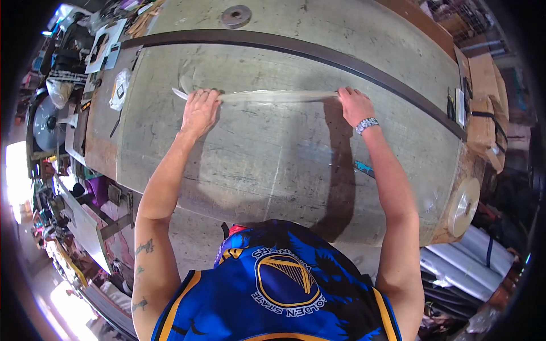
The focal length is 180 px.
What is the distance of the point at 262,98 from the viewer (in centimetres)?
46.7

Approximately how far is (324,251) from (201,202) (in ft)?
1.304

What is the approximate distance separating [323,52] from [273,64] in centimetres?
16.6

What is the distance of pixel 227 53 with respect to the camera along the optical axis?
44.1 cm

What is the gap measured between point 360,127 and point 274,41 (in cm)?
36.6

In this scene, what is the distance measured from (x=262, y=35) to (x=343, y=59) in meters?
0.264

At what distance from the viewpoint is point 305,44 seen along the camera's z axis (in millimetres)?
440

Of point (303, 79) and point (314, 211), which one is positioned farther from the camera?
point (314, 211)

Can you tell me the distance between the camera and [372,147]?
363 mm

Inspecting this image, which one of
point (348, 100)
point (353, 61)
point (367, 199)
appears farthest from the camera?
point (367, 199)

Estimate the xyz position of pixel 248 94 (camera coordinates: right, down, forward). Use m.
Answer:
(-0.077, -0.210, 0.463)

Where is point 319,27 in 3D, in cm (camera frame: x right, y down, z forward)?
(14.4, -46.6, 42.6)

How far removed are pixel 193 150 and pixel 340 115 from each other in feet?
1.487

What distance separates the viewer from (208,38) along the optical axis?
42.6 centimetres

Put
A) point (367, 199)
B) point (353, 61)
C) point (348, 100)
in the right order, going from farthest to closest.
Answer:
point (367, 199), point (353, 61), point (348, 100)

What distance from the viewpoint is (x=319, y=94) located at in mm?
427

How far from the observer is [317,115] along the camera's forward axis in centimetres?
47.8

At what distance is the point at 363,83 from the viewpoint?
45.7 centimetres

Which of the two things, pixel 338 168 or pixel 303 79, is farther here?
pixel 338 168

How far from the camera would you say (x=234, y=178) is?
504 mm

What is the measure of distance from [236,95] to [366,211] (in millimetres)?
561

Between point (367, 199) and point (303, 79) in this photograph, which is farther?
point (367, 199)

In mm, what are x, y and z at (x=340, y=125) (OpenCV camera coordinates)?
(191, -125, 482)
